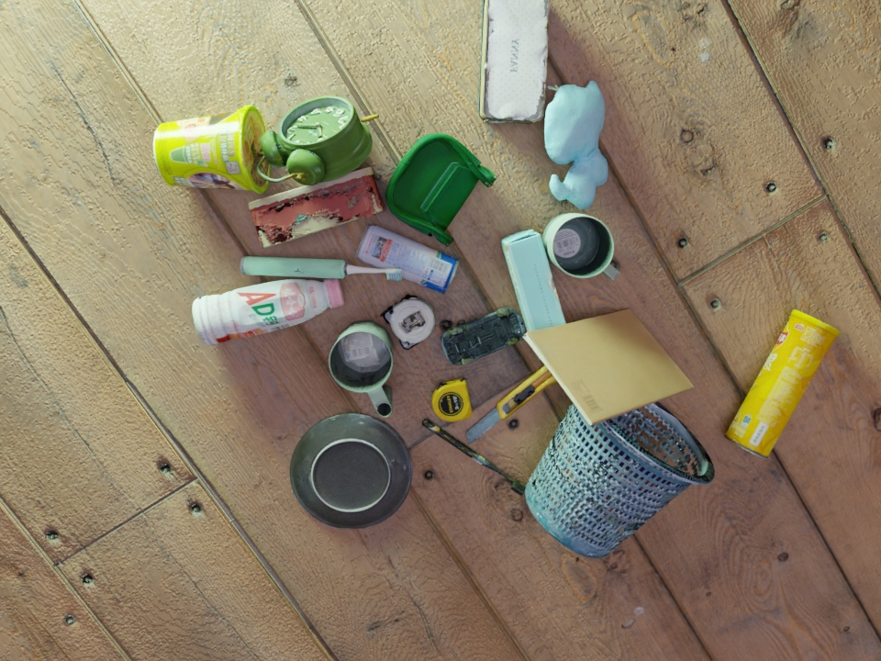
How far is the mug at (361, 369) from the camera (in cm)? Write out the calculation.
Endpoints: (377, 324), (378, 415)
Real size ≈ 12.4 cm
Size in pixels = √((378 − 377)² + (415 − 324)²) = 91 px
Focal length ≈ 840 px
Distance from the camera = focal length × real size / size in pixels = 840 × 12.4 / 91 = 114.5 cm
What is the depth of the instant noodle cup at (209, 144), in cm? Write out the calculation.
Endpoints: (152, 151), (262, 151)
Real size ≈ 14.1 cm
Size in pixels = 262 − 152 = 110 px
Distance from the camera = focal length × real size / size in pixels = 840 × 14.1 / 110 = 107.7 cm
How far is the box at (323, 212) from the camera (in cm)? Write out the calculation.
Endpoints: (255, 226), (378, 187)
Real size ≈ 17.1 cm
Size in pixels = √((378 − 255)² + (226 − 187)²) = 129 px
Distance from the camera = focal length × real size / size in pixels = 840 × 17.1 / 129 = 111.3 cm
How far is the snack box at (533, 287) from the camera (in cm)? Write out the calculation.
Endpoints: (519, 231), (546, 328)
Real size ≈ 13.9 cm
Size in pixels = √((546 − 519)² + (328 − 231)²) = 101 px
Distance from the camera = focal length × real size / size in pixels = 840 × 13.9 / 101 = 115.6 cm
